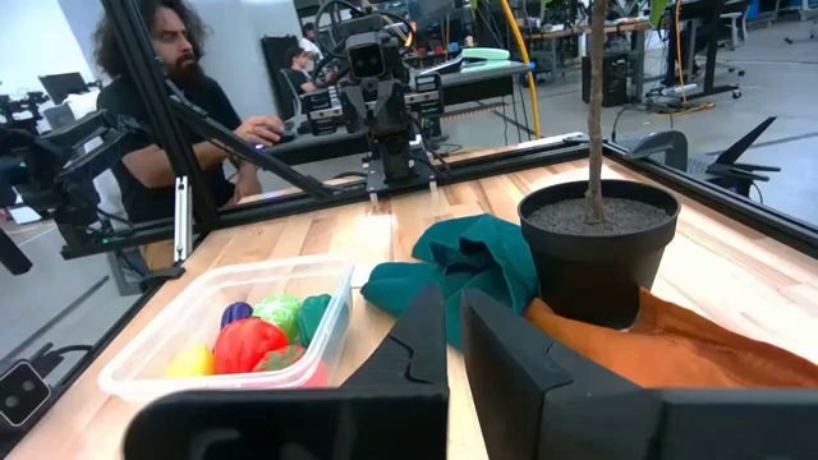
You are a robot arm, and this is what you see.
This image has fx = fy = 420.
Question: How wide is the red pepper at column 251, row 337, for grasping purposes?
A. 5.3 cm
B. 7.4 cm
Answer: A.

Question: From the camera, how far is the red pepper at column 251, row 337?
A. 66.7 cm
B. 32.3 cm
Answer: B.

